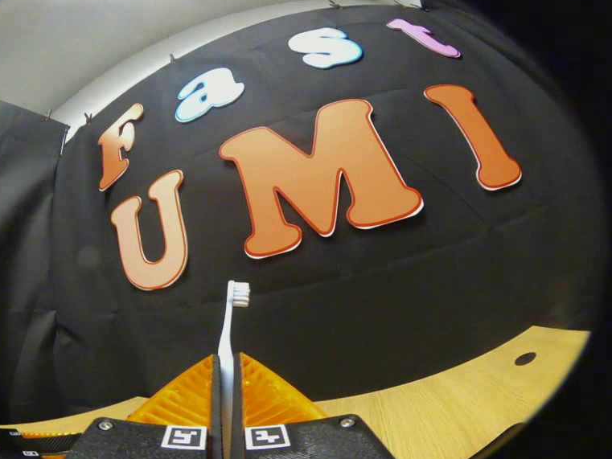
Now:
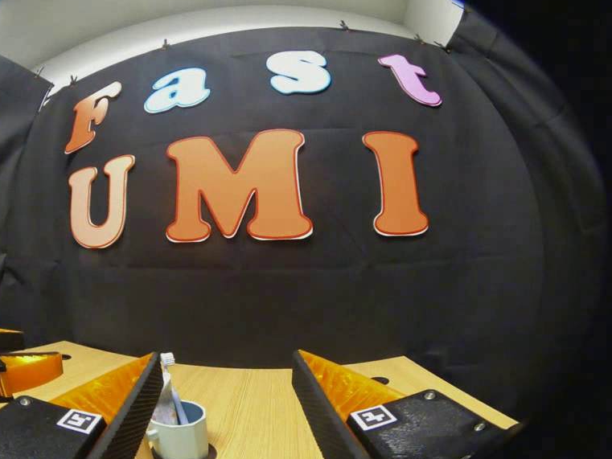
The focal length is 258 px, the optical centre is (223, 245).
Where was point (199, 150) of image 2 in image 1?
[259, 143]
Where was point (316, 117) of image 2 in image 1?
[369, 83]
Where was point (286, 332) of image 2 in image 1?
[421, 336]
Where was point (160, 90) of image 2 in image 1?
[187, 98]
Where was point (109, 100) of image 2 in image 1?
[134, 123]
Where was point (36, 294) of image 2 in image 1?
[97, 350]
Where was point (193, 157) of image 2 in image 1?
[254, 152]
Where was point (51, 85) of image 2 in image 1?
[67, 127]
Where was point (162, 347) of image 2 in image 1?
hidden
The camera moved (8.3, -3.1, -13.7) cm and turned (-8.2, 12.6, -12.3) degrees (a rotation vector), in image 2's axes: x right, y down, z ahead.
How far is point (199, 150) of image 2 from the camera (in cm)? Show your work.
Same point in image 1: (259, 143)
Lens distortion: too large to triangulate
Depth by eye ≈ 60.7 cm
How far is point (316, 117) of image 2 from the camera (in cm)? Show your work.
Same point in image 1: (369, 83)
Lens distortion: too large to triangulate
Depth by eye ≈ 53.2 cm
